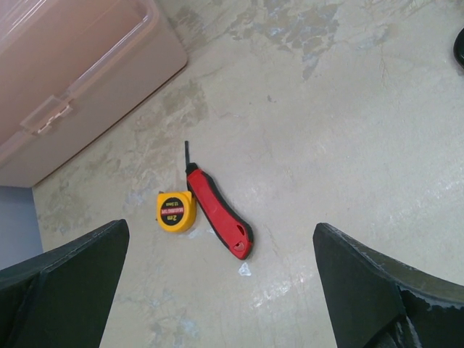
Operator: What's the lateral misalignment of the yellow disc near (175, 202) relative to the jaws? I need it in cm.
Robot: Left by 7.9 cm
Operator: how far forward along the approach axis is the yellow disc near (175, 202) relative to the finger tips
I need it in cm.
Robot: 18.6 cm
